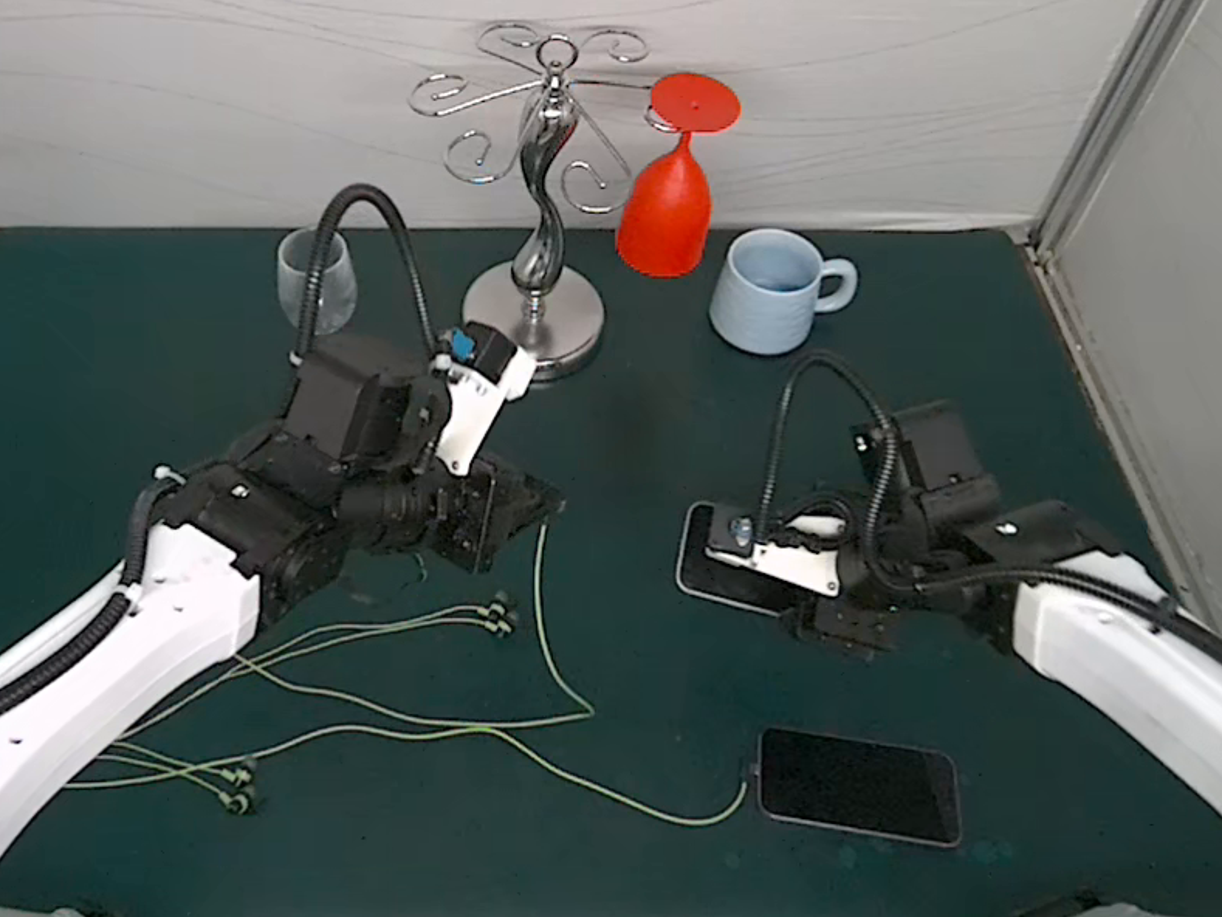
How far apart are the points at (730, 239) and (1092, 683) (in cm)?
62.5
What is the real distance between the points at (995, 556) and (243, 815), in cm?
56.5
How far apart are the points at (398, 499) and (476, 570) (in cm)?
6.9
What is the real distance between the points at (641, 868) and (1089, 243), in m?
0.831
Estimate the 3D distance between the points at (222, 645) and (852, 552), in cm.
42.4
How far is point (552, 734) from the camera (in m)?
0.886
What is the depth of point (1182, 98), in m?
1.060
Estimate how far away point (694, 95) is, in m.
0.941
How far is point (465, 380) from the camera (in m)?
0.709
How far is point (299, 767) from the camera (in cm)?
87.7
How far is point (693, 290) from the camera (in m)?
1.152
